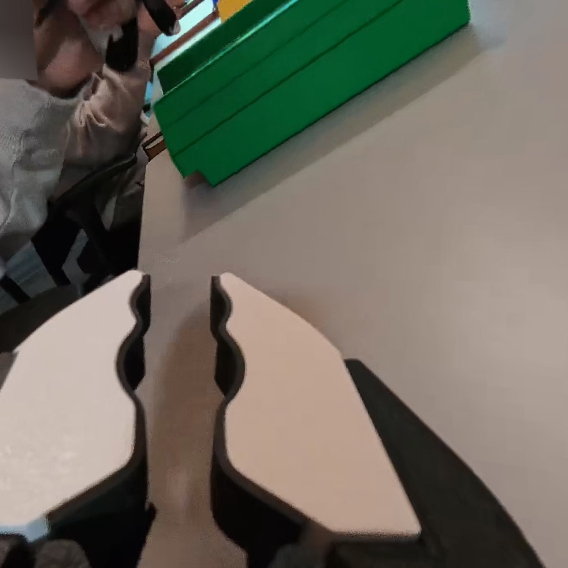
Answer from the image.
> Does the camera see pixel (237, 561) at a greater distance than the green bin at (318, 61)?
no
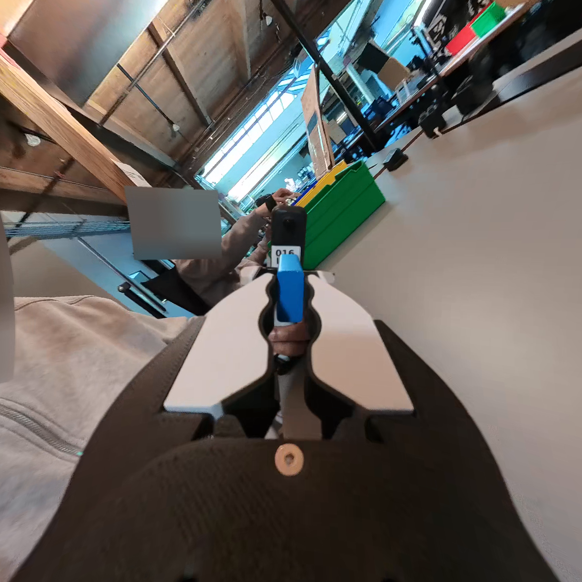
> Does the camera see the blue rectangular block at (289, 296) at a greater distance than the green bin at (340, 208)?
no
